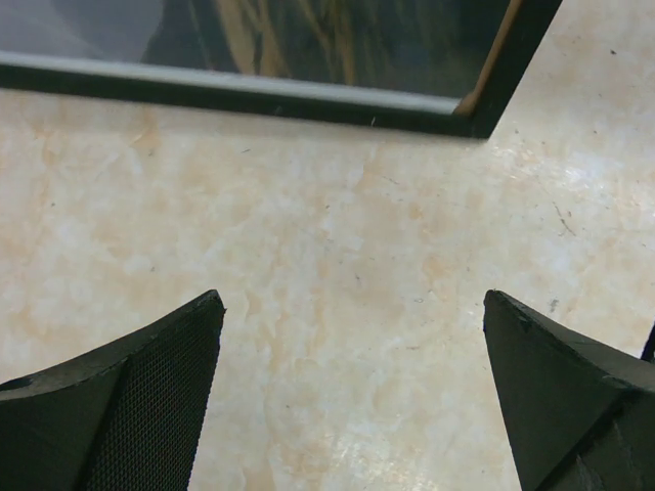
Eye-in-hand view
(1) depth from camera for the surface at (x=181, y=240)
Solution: ~38.6 centimetres
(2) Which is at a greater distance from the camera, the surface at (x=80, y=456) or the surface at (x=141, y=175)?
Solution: The surface at (x=141, y=175)
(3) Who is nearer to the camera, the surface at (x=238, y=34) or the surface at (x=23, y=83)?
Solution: The surface at (x=238, y=34)
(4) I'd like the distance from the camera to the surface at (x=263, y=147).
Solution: ~37.7 centimetres
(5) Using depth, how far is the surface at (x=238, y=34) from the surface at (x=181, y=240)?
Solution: ~17.6 centimetres
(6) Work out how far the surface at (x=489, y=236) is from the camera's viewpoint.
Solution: ~35.0 centimetres
